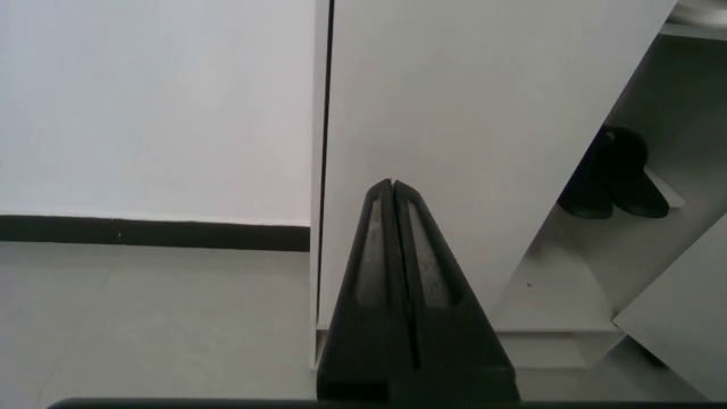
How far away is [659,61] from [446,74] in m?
0.47

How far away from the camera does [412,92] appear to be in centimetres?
27.6

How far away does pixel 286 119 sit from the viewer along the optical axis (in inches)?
23.20

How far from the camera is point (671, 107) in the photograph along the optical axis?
0.51 metres

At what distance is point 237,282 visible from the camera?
27.94 inches

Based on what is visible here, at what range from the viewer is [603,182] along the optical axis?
0.48 metres

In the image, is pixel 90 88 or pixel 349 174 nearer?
pixel 349 174

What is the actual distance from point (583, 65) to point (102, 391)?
2.328 ft

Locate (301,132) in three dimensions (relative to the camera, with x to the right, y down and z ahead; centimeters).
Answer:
(-9.9, -12.6, 60.7)

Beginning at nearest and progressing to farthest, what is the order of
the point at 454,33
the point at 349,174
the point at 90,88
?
the point at 454,33
the point at 349,174
the point at 90,88

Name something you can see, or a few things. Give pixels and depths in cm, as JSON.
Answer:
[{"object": "black slippers", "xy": [615, 176], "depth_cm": 48.5}]

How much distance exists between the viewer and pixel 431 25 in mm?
246

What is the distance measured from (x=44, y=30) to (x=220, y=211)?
359mm

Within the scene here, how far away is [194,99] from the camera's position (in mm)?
560

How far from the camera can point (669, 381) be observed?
688 mm

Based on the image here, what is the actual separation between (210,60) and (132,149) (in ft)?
0.71

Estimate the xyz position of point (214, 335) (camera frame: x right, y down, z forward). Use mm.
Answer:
(-253, 216, 635)

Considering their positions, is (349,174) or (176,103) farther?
(176,103)
